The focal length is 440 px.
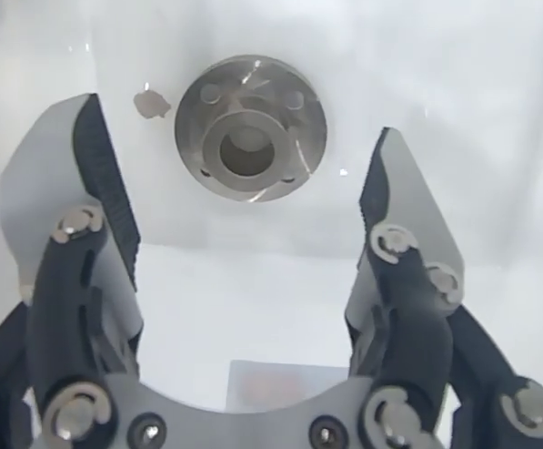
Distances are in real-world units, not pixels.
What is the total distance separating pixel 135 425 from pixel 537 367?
217mm

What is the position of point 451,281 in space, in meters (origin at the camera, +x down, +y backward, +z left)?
(0.011, -0.095, -0.036)

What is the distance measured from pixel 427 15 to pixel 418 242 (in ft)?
0.280

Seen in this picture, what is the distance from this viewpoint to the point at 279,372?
235 mm

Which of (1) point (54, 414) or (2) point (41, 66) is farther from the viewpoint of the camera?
(2) point (41, 66)

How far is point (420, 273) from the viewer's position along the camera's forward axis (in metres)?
0.093

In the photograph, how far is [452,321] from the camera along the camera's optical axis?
0.306 ft

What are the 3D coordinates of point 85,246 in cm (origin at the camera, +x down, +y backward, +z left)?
(0.5, -8.7, 3.8)

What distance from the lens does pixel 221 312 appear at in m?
0.212

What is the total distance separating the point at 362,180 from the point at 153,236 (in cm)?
9.0

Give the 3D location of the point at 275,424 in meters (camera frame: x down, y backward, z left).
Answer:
(0.028, -0.068, 0.000)

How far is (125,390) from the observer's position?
70 millimetres

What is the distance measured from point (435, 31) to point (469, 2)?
1.4 centimetres

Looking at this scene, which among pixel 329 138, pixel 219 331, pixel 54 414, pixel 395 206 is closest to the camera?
pixel 54 414

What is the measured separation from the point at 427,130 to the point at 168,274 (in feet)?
0.405

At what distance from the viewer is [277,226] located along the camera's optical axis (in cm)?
18.5

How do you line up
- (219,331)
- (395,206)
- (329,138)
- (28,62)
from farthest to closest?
(219,331), (329,138), (28,62), (395,206)

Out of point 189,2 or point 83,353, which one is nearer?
point 83,353

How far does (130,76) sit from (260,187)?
0.207ft

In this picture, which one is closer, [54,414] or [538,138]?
[54,414]

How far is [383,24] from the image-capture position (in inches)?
5.56

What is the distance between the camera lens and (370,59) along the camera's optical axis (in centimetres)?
14.8

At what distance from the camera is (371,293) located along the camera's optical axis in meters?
0.093
